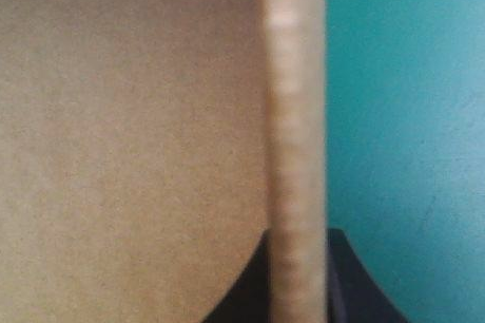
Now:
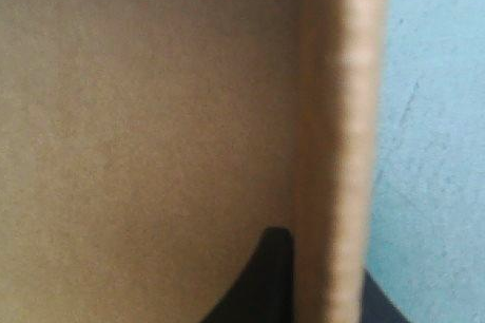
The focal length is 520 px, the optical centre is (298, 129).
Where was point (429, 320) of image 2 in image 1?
out of view
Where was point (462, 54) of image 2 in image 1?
[475, 171]
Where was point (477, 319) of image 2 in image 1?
out of view
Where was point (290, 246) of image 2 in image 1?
on the gripper
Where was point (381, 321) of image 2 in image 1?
on the gripper
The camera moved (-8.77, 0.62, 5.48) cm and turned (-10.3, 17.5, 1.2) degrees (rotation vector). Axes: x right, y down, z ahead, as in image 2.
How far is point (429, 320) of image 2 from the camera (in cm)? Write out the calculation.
Same point in image 1: out of view, so can't triangulate
Depth by eye ~ 28.5 cm
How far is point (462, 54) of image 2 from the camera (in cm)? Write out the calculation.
Same point in image 1: (475, 171)
Lens distortion: small
Without the rotation = (475, 171) rotated by (10.3, -17.5, -1.2) degrees = (309, 75)
Shift in x = 309 - 462 = -153 px
Pixels from centre = 309 - 298 = 11 px
Depth = (focal length * move right - pixels from centre * move ahead) / shift = (520 * (-8.77) - 11 * 5.48) / (-153) = (-4560.4 - 60.28) / (-153) = -4620.68 / (-153) = 30.2 cm
